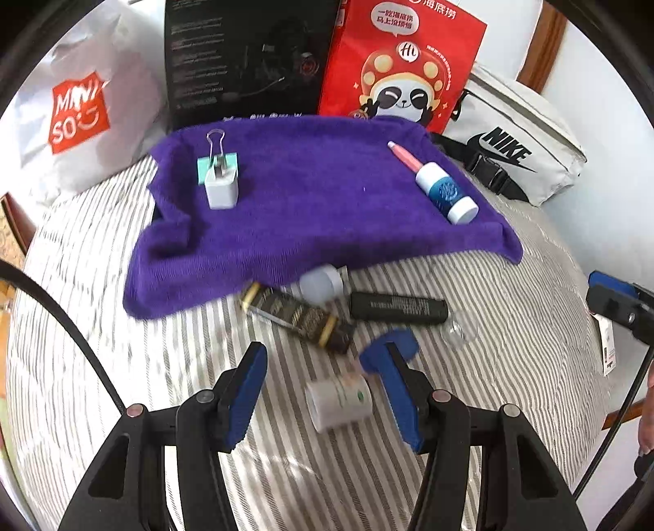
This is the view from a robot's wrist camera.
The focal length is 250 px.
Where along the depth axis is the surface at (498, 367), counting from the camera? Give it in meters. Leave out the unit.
0.169
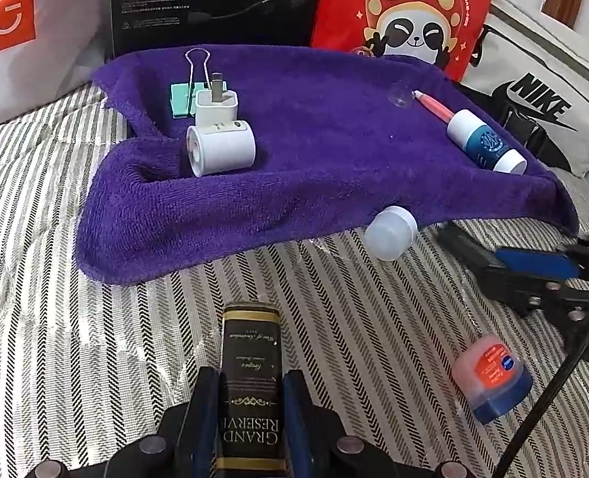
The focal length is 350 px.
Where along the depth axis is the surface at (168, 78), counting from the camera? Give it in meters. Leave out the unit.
0.255
